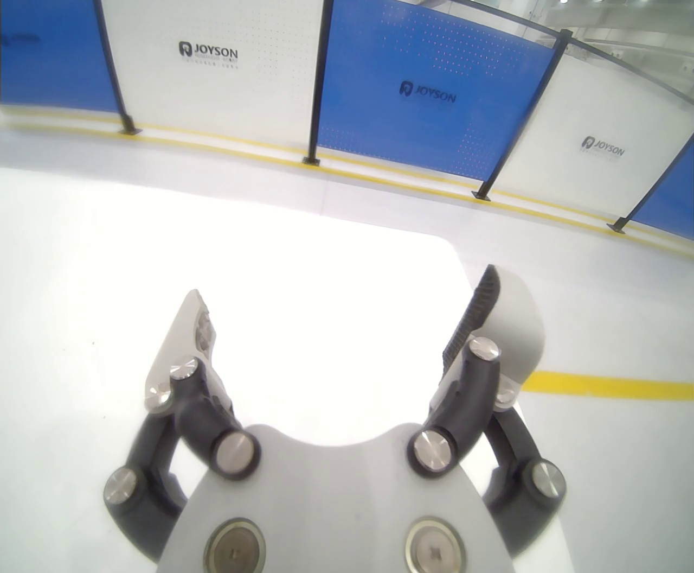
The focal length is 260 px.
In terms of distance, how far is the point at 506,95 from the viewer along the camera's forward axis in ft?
5.603

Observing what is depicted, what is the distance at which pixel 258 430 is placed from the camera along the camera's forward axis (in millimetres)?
62

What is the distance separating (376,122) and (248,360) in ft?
6.706

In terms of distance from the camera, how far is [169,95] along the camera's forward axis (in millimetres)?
1789

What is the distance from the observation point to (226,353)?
0.231 meters

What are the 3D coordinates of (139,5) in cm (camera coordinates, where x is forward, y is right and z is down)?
(141.6, -128.1, -166.5)

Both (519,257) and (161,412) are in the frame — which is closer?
(161,412)

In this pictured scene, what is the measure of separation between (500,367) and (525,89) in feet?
7.707

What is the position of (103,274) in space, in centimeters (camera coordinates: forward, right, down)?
(26.7, -25.9, 0.0)

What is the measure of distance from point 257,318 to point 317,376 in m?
0.085

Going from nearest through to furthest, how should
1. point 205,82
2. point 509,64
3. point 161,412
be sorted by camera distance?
point 161,412 → point 509,64 → point 205,82

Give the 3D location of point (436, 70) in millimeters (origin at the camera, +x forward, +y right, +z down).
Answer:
(1635, 589, -1320)

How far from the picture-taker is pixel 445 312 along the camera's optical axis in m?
0.313

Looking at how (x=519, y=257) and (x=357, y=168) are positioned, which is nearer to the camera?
(x=519, y=257)

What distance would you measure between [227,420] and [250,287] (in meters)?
0.235

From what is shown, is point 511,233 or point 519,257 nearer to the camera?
point 519,257

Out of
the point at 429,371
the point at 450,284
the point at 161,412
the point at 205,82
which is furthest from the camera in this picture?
the point at 205,82

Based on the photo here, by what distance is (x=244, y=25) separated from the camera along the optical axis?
150.1 cm

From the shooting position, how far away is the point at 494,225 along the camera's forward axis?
191.4 centimetres

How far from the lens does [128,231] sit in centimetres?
31.9

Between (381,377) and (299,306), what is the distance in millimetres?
112

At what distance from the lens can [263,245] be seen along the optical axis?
346 millimetres

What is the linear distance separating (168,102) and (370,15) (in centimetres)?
150.8
